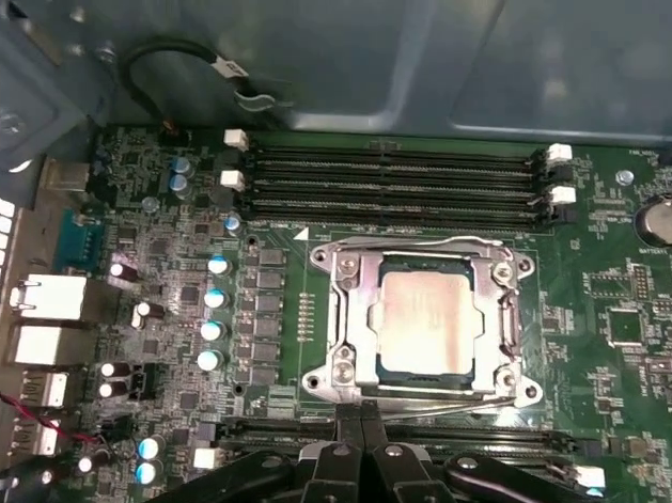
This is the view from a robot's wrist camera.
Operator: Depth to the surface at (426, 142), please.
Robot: Maybe 20.8cm.
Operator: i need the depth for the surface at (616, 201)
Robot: That's 20.4cm.
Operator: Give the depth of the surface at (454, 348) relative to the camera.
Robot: 17.8cm, roughly.
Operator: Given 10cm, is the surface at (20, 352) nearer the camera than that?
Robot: No
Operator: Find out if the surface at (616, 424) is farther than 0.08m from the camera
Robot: Yes
